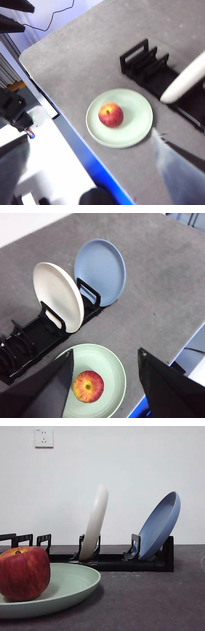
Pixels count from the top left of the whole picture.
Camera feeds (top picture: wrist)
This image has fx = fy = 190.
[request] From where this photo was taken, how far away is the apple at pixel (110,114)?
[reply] 54.2 cm.
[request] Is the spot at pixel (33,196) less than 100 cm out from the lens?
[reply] Yep.
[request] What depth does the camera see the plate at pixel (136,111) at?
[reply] 60.4 cm.
